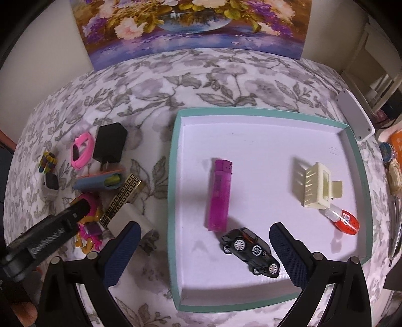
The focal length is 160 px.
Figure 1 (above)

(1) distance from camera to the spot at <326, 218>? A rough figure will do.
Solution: ~16 centimeters
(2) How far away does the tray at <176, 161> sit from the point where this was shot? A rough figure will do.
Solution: ~17 centimeters
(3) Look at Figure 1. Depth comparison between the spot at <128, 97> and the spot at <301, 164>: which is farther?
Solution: the spot at <128, 97>
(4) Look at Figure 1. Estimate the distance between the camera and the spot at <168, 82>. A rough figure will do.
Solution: ~23 centimeters
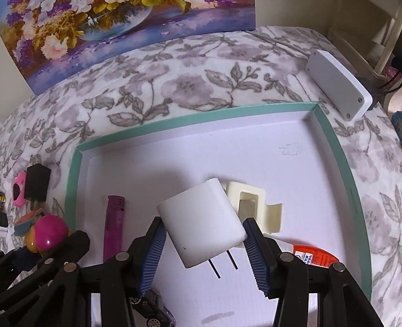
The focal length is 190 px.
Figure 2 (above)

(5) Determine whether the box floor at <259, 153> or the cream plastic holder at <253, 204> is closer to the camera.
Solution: the cream plastic holder
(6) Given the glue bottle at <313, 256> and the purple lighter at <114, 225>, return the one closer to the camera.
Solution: the glue bottle
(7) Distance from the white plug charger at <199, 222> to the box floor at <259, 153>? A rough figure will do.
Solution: ~12 centimeters
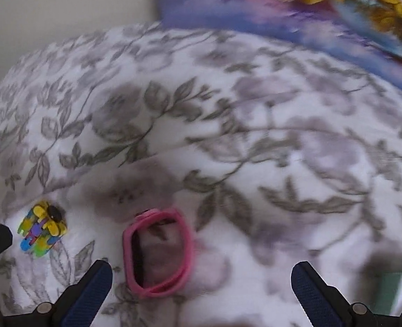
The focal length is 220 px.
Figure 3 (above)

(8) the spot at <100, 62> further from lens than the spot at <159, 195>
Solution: yes
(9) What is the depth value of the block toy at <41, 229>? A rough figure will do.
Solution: ~14 centimeters
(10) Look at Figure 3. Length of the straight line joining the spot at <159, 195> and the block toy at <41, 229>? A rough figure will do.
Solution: ~10 centimeters
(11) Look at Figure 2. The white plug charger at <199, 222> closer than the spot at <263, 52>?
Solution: yes
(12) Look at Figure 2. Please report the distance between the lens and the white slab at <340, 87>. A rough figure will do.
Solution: ~18 centimeters
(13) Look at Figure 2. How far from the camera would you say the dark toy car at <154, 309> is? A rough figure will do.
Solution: ~11 centimeters
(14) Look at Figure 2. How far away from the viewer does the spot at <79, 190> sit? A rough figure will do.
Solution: ~19 centimeters
